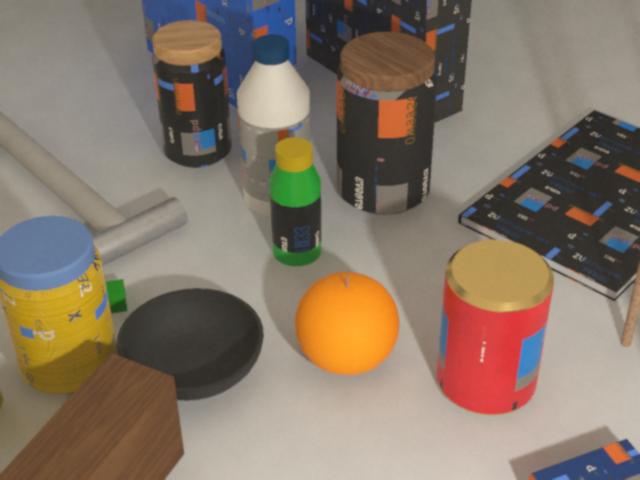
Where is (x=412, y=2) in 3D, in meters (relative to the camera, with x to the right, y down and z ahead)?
(0.087, -0.222, 0.991)

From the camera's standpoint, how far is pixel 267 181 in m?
0.930

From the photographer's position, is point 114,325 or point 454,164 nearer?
point 114,325

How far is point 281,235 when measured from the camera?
0.882 metres

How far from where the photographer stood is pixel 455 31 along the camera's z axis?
1017 millimetres

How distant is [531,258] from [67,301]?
1.056 feet

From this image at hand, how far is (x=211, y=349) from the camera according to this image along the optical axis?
0.816 m

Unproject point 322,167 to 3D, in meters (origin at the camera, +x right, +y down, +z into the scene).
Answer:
(0.002, -0.069, 1.012)

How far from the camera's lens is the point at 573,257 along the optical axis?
888 mm

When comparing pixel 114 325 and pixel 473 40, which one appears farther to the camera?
pixel 473 40

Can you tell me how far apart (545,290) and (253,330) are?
0.226 metres

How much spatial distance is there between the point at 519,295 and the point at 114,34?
69.6 centimetres

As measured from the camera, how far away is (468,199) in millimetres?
970

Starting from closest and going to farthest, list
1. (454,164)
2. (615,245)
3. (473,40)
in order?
(615,245)
(454,164)
(473,40)

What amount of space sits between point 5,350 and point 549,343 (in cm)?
42.4

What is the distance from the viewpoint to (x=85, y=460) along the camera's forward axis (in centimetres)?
63.9

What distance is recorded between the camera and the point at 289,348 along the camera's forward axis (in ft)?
2.697

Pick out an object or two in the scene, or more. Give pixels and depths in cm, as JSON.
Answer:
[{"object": "hammer", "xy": [89, 202], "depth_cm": 93.1}, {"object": "bowl", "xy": [194, 340], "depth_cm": 82.4}]
